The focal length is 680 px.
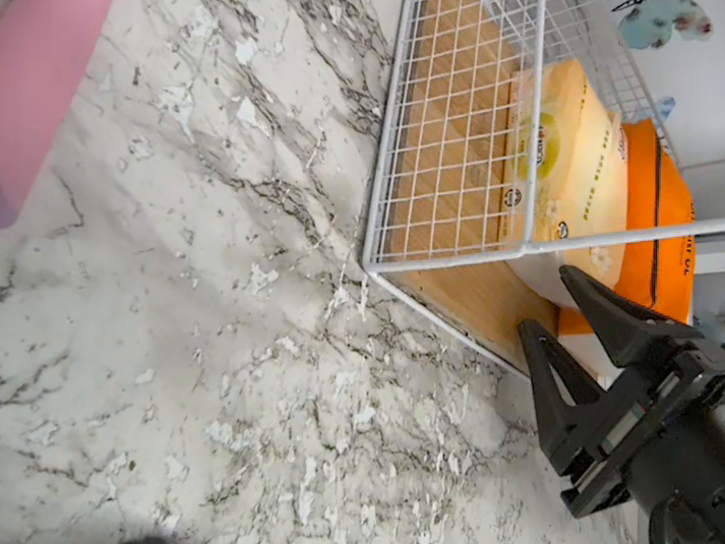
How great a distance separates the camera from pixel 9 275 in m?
0.20

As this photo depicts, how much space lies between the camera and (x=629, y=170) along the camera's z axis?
0.46m

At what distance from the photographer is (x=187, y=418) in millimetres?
239

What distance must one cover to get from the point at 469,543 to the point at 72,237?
26.7cm

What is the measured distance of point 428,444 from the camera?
1.166 ft

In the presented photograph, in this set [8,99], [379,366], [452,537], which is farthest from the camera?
[452,537]

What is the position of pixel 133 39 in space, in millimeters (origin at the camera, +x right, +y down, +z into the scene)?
(-74, -73, 226)

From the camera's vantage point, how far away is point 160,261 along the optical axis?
233 mm

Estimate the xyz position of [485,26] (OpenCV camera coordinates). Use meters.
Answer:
(0.079, -0.145, 0.412)

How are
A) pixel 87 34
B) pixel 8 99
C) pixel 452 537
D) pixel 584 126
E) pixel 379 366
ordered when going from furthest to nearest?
pixel 584 126 → pixel 452 537 → pixel 379 366 → pixel 87 34 → pixel 8 99

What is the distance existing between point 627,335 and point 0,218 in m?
0.25

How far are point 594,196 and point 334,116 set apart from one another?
19.5cm

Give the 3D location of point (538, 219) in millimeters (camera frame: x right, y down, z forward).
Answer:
(102, -29, 382)

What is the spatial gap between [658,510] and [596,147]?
20.7 cm

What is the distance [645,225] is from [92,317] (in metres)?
0.36

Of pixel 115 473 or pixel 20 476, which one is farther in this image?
pixel 115 473

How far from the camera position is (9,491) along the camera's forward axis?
19.4 centimetres

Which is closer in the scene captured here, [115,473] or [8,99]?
[8,99]

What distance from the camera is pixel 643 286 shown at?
440 mm

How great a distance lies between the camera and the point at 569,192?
400 mm

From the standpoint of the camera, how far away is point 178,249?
0.782 ft

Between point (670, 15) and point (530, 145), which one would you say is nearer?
point (530, 145)

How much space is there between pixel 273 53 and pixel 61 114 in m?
0.11
